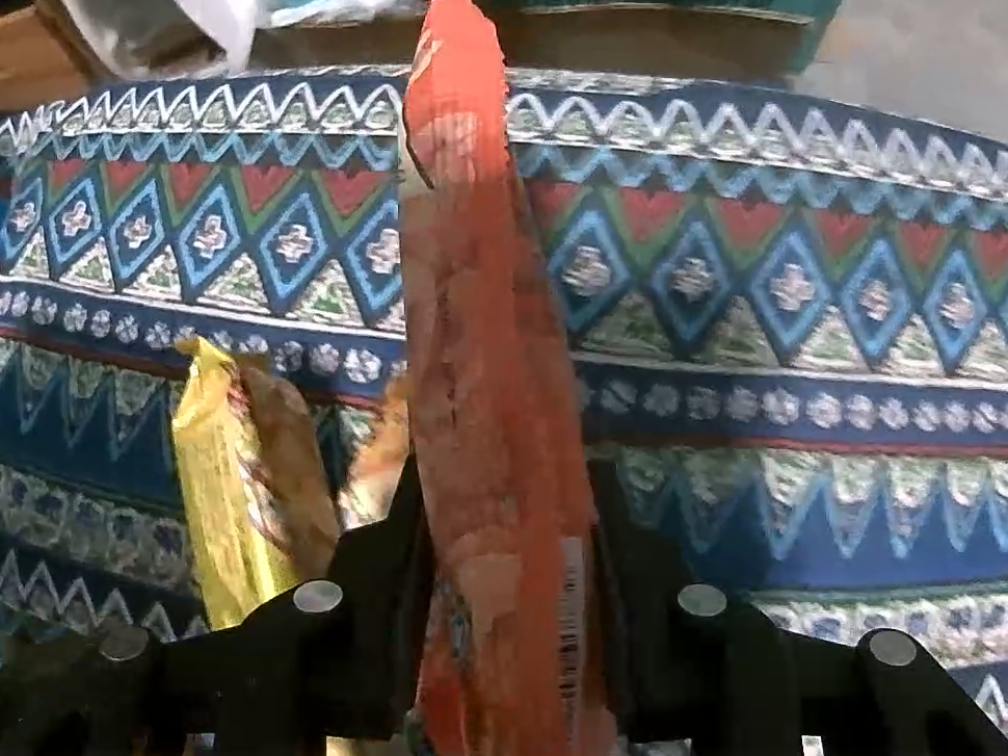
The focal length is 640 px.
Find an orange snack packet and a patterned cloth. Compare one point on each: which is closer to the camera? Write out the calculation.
Orange snack packet: at (503, 435), depth ≈ 8.0 cm
Patterned cloth: at (897, 373), depth ≈ 19.9 cm
Comparison: 8.0 < 19.9
Closer: orange snack packet
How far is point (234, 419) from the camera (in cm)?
14.8
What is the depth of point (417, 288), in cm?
9.2
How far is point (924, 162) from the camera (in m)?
0.202
